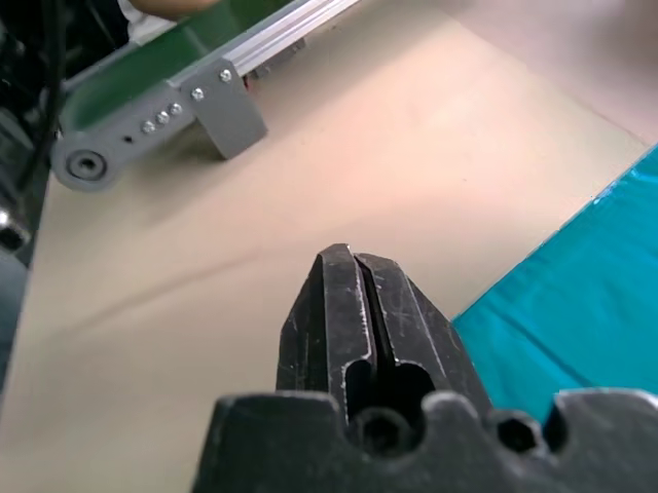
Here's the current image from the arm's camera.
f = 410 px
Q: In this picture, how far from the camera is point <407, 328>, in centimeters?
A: 6.8 centimeters
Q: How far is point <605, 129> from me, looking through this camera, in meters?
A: 0.212 meters
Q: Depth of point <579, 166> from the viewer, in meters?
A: 0.201 meters
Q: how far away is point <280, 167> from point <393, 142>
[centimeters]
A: 7.6 centimeters
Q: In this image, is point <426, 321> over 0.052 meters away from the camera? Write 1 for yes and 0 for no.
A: 1
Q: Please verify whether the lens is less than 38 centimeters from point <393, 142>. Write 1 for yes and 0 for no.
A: 1
